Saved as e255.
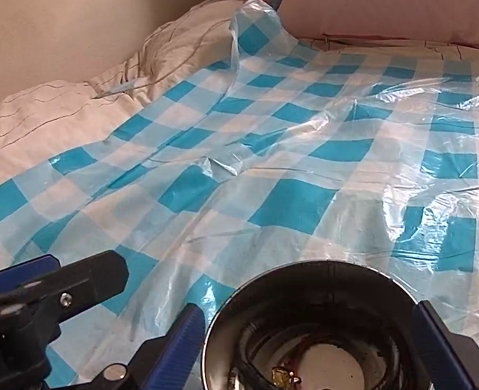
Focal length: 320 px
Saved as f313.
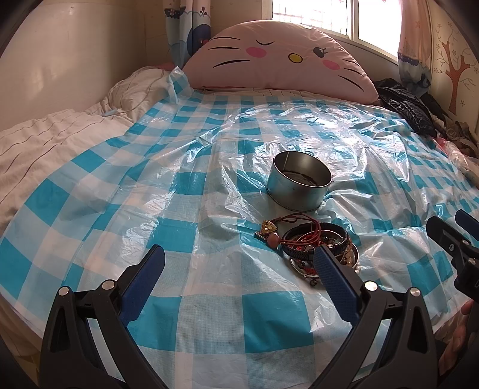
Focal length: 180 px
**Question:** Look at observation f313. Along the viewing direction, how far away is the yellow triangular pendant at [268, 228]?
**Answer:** Approx. 22.6 centimeters

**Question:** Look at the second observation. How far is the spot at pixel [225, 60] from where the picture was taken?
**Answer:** Approx. 71.2 centimeters

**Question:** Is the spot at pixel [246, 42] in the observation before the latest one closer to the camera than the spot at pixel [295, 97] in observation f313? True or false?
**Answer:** True

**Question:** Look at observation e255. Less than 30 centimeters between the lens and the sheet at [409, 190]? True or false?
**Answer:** True

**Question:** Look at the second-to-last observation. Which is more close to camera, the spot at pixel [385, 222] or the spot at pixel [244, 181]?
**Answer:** The spot at pixel [385, 222]

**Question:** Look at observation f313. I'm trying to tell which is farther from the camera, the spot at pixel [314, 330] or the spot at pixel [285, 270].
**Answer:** The spot at pixel [285, 270]

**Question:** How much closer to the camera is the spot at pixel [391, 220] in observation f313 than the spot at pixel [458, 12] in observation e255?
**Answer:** 24.9 centimeters

